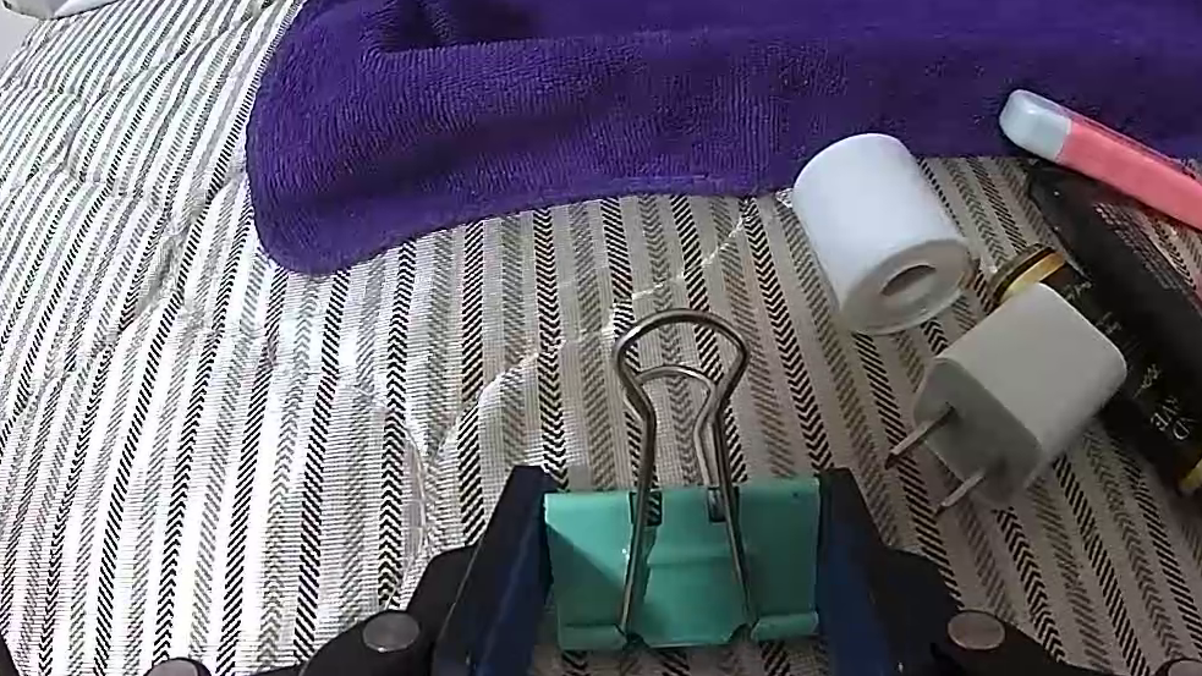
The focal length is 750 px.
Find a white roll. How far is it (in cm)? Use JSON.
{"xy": [882, 231], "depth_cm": 13.5}
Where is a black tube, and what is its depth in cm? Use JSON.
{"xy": [1169, 355], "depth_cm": 12.8}
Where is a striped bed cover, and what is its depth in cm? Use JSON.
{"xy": [201, 427], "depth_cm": 13.3}
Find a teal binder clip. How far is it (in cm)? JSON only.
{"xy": [686, 575], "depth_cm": 10.8}
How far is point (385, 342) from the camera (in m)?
0.148
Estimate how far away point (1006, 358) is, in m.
0.116
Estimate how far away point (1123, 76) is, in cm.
16.5
